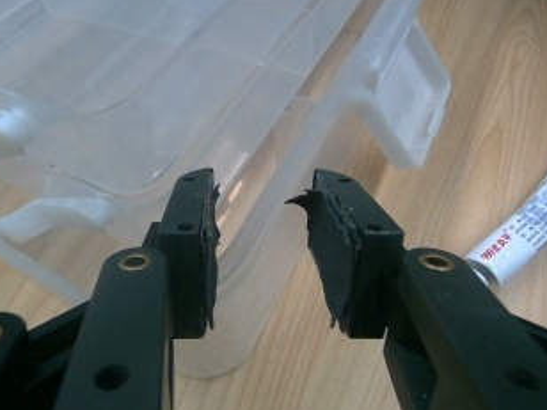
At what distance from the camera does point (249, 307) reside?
0.644 ft

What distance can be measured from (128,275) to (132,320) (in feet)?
0.040

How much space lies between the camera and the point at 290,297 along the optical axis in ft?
0.668

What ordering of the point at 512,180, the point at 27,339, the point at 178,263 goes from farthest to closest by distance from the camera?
the point at 512,180, the point at 178,263, the point at 27,339

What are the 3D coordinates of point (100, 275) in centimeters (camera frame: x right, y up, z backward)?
(-3.2, -1.3, -6.8)

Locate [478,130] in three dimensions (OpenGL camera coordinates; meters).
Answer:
(0.135, 0.050, -0.270)

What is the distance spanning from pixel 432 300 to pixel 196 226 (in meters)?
0.046

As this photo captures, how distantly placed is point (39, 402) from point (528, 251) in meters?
0.213

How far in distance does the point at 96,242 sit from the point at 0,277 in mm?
60

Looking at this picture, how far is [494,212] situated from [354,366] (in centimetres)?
12.3

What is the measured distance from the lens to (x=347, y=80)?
16.0cm

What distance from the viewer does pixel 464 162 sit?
255 mm

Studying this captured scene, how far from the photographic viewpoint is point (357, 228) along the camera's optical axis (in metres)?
0.083

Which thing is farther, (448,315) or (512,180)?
(512,180)

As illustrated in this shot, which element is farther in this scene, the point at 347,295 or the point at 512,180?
the point at 512,180

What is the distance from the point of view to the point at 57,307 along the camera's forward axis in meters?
0.201

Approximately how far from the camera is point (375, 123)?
0.573ft

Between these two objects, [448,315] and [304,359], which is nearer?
[448,315]

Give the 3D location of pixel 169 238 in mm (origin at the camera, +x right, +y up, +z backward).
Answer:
(-22, -7, -78)

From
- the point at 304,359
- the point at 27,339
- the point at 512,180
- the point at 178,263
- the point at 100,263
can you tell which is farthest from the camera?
the point at 512,180

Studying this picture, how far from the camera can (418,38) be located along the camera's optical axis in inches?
7.95

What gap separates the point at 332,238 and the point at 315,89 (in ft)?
0.752

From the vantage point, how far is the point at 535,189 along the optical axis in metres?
0.233
